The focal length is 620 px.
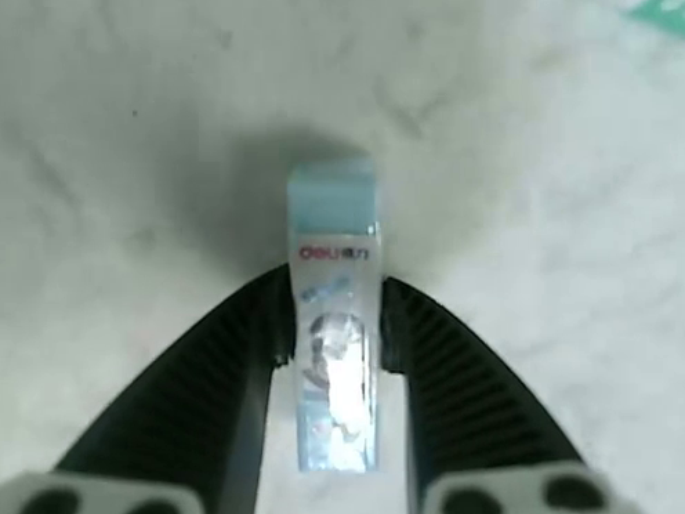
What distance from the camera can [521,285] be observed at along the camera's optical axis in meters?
0.132

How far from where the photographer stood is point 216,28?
0.344 feet

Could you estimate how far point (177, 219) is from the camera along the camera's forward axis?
4.56 inches

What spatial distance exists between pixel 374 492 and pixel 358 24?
10.5 cm

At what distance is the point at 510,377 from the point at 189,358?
0.053 meters

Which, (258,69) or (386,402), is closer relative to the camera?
(258,69)

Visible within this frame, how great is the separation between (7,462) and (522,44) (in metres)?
0.132

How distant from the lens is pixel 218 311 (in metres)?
0.116

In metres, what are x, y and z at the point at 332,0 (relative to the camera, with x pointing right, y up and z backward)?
(-0.002, 0.044, -0.105)

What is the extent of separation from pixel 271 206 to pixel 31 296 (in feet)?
0.156

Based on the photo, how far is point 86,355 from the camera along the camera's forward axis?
126 millimetres

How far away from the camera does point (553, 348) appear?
0.138 m

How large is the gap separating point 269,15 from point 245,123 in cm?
1.9

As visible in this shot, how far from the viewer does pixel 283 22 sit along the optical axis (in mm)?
106

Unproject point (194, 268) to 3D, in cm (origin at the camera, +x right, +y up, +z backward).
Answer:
(-2.8, -0.2, -12.0)

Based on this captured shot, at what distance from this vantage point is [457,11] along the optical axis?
4.25 inches

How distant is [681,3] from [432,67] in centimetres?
4.2

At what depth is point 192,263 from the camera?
0.393 ft

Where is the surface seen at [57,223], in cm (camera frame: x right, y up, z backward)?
(-5.1, 0.6, -11.4)
